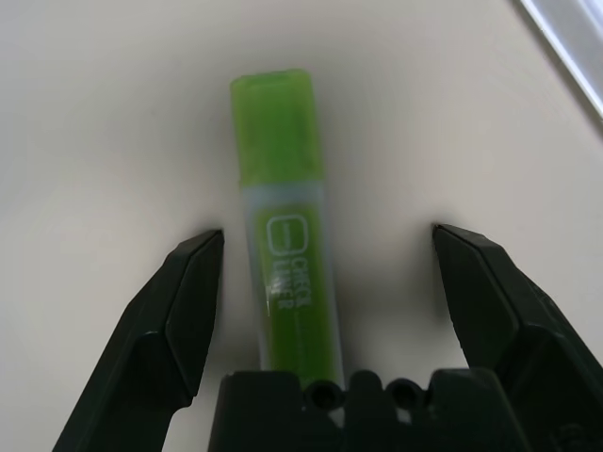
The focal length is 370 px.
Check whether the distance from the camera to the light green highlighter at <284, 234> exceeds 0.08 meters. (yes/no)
yes
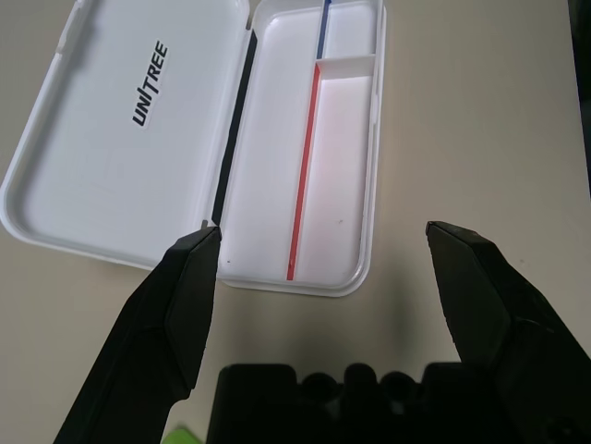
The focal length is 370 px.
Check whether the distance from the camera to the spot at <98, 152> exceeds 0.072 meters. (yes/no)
yes
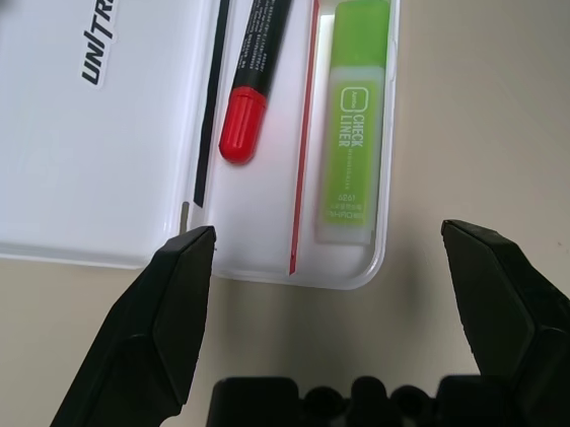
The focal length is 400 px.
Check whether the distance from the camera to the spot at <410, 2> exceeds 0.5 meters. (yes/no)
no
